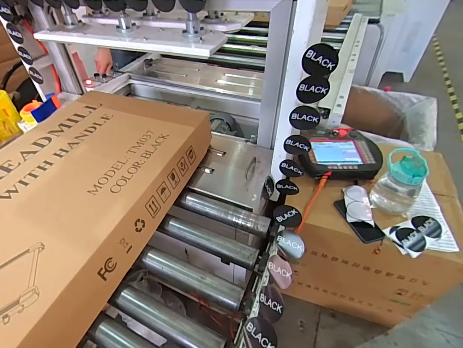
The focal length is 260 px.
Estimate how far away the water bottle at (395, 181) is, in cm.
85.7
